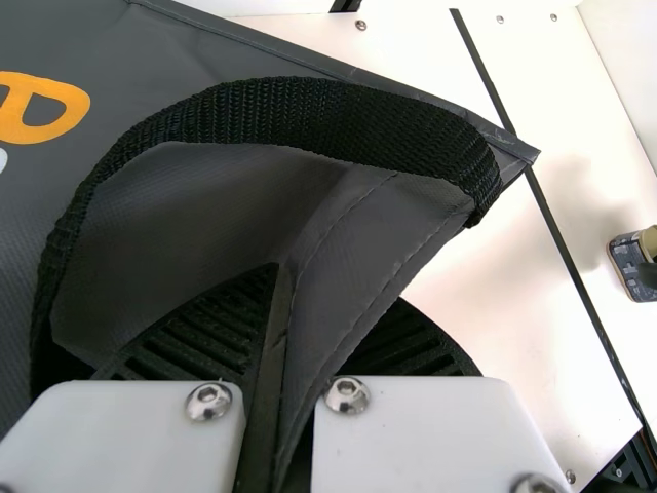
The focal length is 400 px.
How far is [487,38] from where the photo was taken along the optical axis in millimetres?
560

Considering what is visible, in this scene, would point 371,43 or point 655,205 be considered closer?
point 371,43

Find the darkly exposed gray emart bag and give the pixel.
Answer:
(205, 216)

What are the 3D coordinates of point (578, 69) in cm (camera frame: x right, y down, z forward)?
(40.3, -27.5, 63.8)

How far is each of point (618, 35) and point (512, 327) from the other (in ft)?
1.804

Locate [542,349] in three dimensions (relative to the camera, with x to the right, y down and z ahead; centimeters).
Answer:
(24.6, 12.6, 45.6)

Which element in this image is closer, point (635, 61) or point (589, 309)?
point (589, 309)

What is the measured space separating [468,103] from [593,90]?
290mm

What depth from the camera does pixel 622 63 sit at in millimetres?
658

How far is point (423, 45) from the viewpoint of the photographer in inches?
19.82

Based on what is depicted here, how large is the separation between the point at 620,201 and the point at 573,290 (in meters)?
0.197

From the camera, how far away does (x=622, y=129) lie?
64.8cm

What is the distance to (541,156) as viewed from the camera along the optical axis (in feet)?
1.781

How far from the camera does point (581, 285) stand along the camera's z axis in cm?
51.0

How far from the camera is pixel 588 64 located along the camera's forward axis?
0.656 meters

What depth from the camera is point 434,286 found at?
41.9 centimetres

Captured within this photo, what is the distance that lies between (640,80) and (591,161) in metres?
0.193

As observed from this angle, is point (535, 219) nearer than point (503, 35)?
Yes
